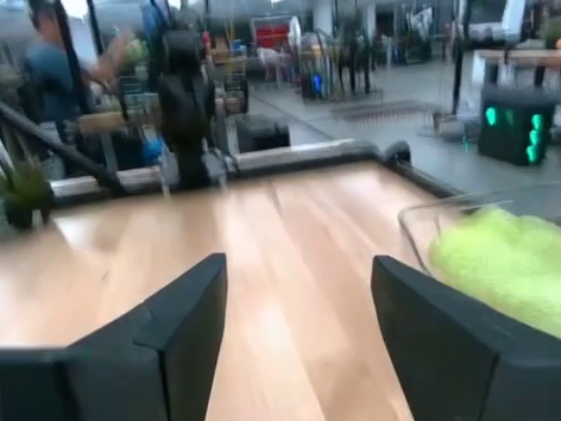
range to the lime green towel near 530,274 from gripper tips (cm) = 18
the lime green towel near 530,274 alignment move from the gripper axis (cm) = right: 14, then down: 5
